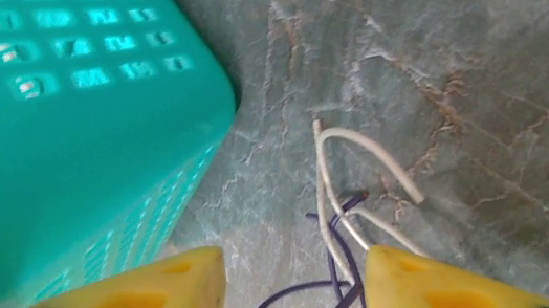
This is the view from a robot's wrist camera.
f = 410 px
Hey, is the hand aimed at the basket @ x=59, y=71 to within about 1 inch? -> No
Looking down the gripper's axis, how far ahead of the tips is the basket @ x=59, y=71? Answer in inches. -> Approximately 1.0 inches
